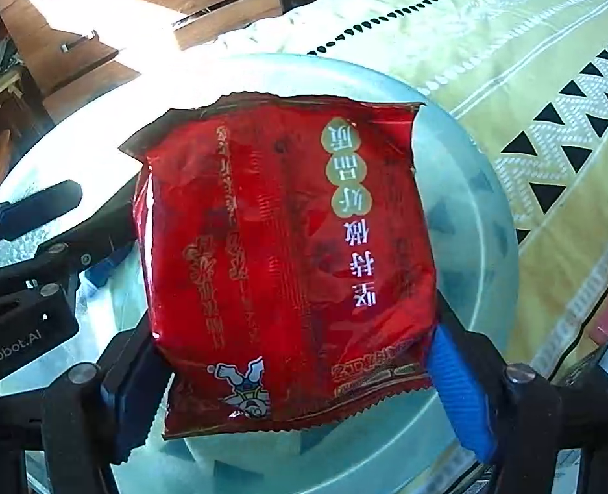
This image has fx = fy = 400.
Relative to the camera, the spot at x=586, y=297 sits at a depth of 27 centimeters.
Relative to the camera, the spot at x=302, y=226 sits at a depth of 9 centimeters.
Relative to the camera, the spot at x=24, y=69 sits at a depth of 86 centimeters.
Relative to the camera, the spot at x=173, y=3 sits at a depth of 94 centimeters.
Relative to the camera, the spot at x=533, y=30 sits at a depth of 48 centimeters.
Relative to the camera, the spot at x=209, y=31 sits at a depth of 102 centimeters.
